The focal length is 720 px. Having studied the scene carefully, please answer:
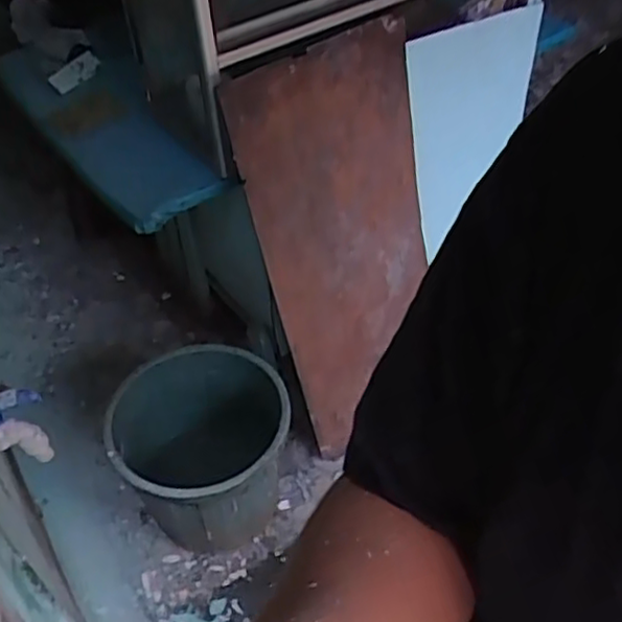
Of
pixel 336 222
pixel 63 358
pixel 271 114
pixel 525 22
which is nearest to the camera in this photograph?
pixel 271 114

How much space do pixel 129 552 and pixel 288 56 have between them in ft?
3.472

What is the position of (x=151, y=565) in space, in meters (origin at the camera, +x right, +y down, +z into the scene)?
(-0.338, 0.537, 1.515)

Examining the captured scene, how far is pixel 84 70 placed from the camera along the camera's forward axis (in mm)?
1671

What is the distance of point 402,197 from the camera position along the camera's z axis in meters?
1.510

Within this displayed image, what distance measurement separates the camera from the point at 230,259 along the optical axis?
1790mm

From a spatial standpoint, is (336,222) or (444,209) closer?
(336,222)

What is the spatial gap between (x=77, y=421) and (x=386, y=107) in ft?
3.499

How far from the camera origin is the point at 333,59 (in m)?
1.259

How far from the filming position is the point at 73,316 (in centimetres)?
205.8

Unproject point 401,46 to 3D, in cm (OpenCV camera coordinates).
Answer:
(17.1, -49.7, 136.0)

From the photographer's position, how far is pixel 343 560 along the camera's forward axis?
33.1 cm

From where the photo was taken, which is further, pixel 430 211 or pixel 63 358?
pixel 63 358

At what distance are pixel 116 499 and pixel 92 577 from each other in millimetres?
190

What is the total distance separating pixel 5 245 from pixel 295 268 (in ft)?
4.387

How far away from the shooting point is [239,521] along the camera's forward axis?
4.919ft

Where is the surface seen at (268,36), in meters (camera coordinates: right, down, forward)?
(-0.070, -0.452, 1.191)

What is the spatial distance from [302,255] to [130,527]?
72.3 cm

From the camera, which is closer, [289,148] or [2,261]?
[289,148]

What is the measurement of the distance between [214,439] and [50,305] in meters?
0.799

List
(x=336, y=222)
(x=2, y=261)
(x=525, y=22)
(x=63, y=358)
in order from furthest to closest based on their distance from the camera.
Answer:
(x=2, y=261) → (x=63, y=358) → (x=525, y=22) → (x=336, y=222)

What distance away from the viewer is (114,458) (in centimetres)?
132.9

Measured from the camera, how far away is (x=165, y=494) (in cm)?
127.1
